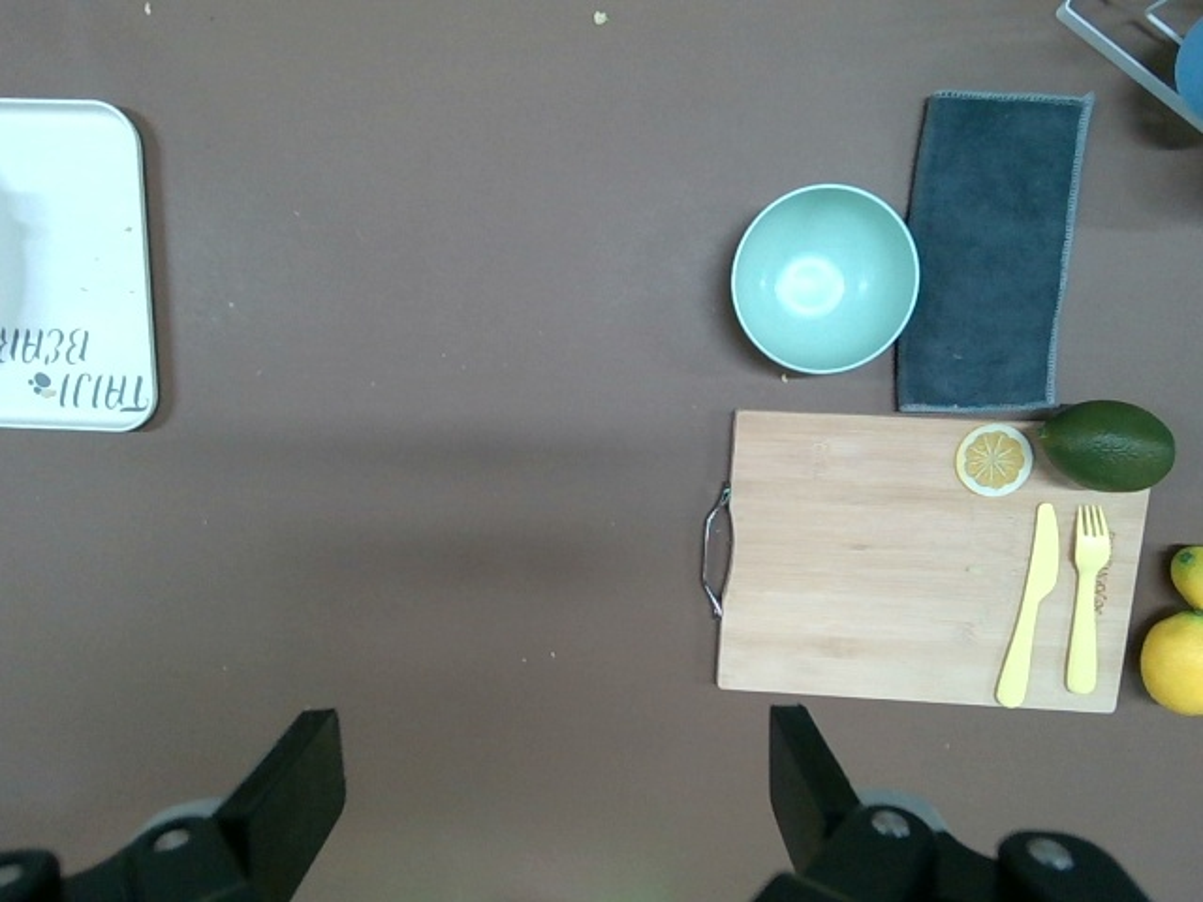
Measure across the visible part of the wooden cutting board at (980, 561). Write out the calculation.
True size ≈ 32.4 cm
Edge pixels: (733, 546), (1136, 572)
Apparent size = √((1136 - 733)² + (572 - 546)²) = 404 px
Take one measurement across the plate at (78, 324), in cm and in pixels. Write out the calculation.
True size ≈ 26.8 cm
Edge pixels: (78, 100), (78, 429)
Apparent size = 429 - 100 = 329 px
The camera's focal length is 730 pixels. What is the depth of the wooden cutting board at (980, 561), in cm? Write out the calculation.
Distance from the camera = focal length · true size / apparent size = 730 · 32.4 / 404 = 58.5 cm
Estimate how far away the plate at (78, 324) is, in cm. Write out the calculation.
Distance from the camera = focal length · true size / apparent size = 730 · 26.8 / 329 = 59.5 cm
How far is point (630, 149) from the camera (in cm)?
56.4
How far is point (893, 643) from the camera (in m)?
0.599
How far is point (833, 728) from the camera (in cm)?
62.0
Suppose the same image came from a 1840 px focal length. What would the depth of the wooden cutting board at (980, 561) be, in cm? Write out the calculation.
Distance from the camera = focal length · true size / apparent size = 1840 · 32.4 / 404 = 147.6 cm
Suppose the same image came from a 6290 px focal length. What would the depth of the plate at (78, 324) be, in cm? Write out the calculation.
Distance from the camera = focal length · true size / apparent size = 6290 · 26.8 / 329 = 512.4 cm
